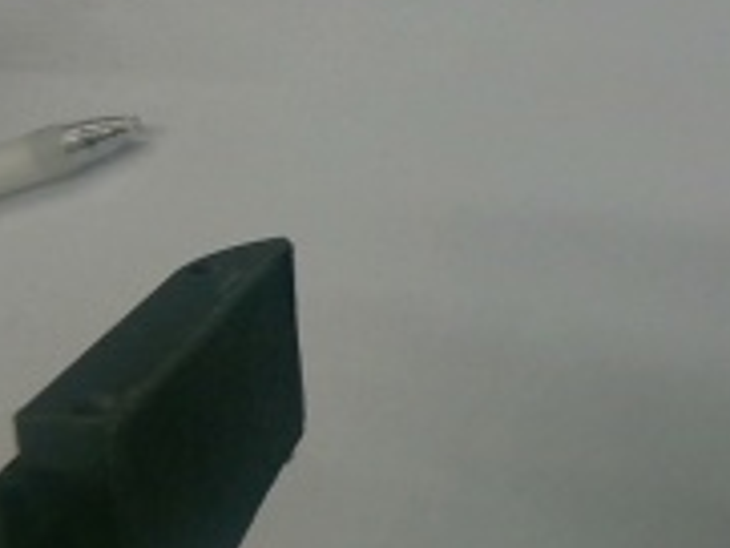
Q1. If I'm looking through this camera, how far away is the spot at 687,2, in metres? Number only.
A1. 0.180

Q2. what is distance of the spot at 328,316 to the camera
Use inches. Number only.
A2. 6.8

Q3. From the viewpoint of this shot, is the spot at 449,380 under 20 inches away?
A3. Yes

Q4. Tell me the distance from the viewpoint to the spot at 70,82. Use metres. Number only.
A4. 0.240

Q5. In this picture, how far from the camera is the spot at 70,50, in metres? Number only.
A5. 0.247

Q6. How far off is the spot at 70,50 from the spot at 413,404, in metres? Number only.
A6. 0.149

